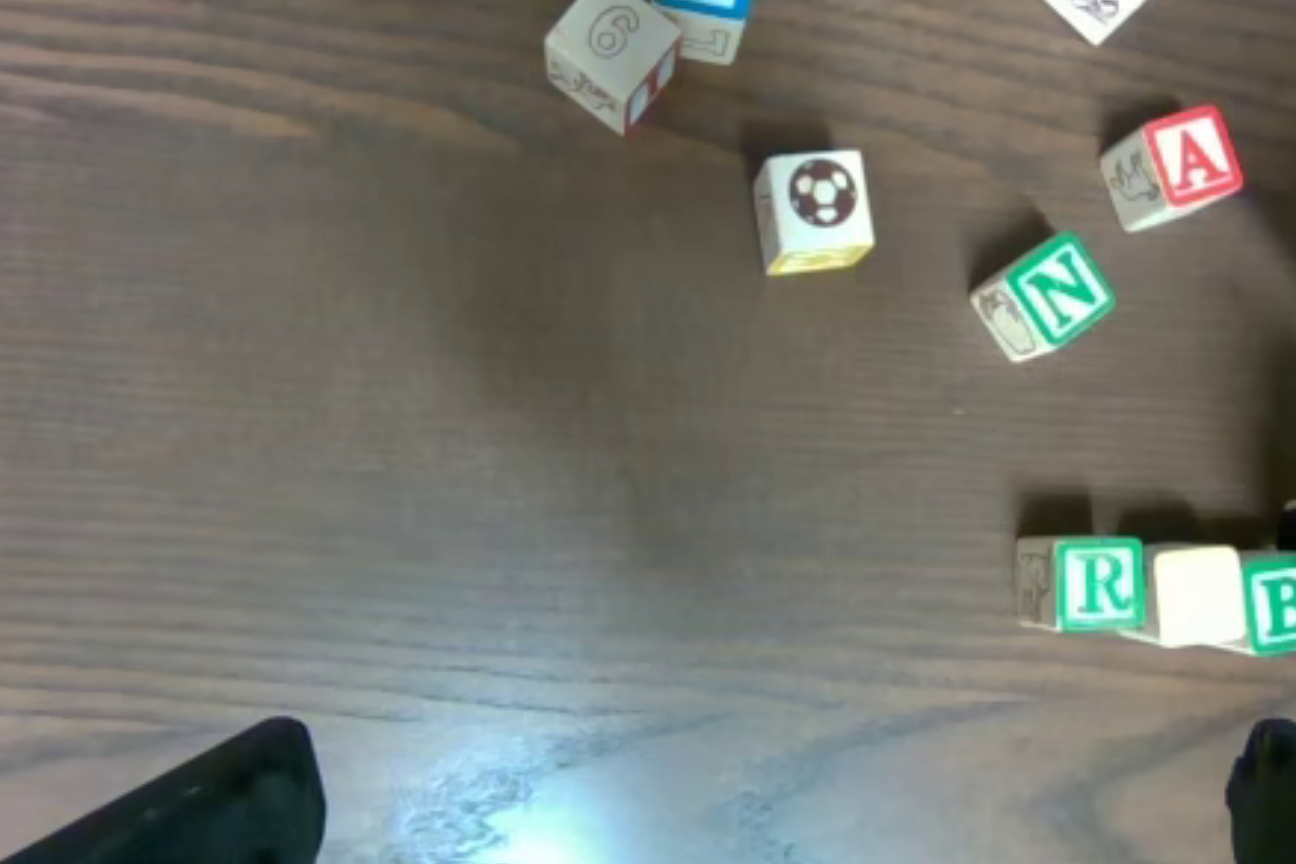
Prompt: If the wooden block at x=1045, y=300 is the target, which direction of camera turn would worsen the aim, right or left?
Response: left

Prompt: Counting pixel columns from the left edge, does the wooden block at x=1045, y=300 come before the middle column?
Response: no

